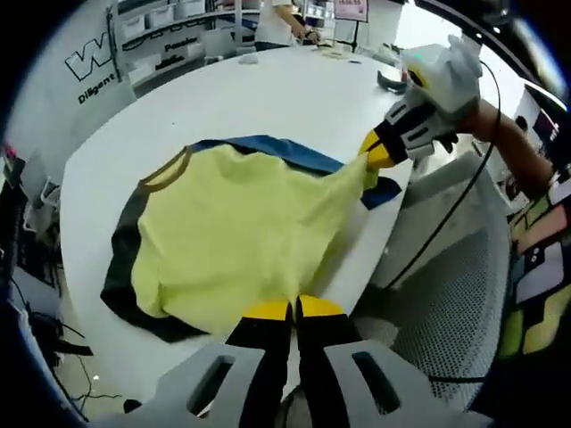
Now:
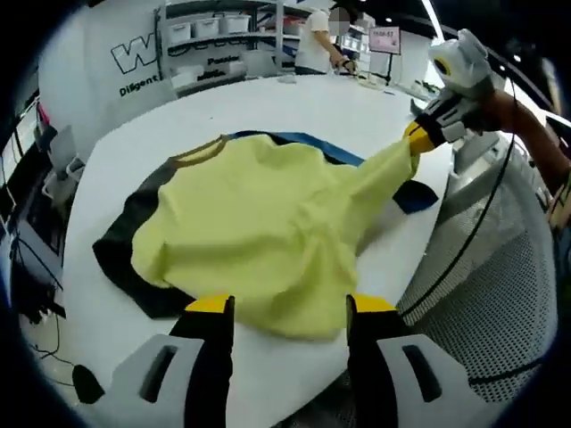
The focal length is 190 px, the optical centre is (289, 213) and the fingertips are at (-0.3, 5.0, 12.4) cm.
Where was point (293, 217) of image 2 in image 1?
[265, 241]
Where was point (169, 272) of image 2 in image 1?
[167, 304]
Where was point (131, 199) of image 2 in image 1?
[118, 239]
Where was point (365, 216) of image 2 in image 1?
[327, 234]
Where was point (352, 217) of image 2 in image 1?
[315, 237]
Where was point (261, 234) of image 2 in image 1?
[240, 263]
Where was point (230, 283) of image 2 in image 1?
[220, 310]
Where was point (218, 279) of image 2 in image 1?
[210, 307]
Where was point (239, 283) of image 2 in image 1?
[228, 309]
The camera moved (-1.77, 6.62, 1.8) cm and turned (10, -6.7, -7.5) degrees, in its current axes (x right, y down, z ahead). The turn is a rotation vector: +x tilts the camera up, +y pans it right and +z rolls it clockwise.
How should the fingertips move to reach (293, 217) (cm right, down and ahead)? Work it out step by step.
Match in image 1: (265, 241)
Lens distortion: small
Corrected for the turn = (265, 241) rotated by (-10, 6.7, 7.5) degrees = (281, 274)
Shift in y = 274 - 217 = 57 px
Pixels from centre = 274 - 213 = 61 px
Depth = (focal length * move down - pixels from centre * move ahead) / shift = (190 * 6.62 - 61 * 1.8) / 57 = (1257.8 - 109.8) / 57 = 1148 / 57 = 20.1 cm
Right of the camera = (x - centre x) * depth / focal length = (293 - 289) * 20.1 / 190 = 0.4 cm
Down from the camera = (y - centre y) * depth / focal length = (217 - 213) * 20.1 / 190 = 0.4 cm
From the fingertips = (right, down, depth) - fingertips = (0.4, 0.4, 20.1) - (-0.3, 5.0, 12.4) = (0.7, -4.6, 7.7) cm
Is that point where the fingertips would close? no
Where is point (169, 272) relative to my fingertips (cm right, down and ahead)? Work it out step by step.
Match in image 1: (167, 304)
Lens distortion: too large to triangulate
Depth by eye ≈ 15.4 cm
Right of the camera ≈ -11.8 cm
Down from the camera ≈ 5.8 cm
From the fingertips = (right, down, depth) - fingertips = (-11.8, 5.8, 15.4) - (-0.3, 5.0, 12.4) = (-11.5, 0.8, 3.0) cm
Is that point where the fingertips would close? no
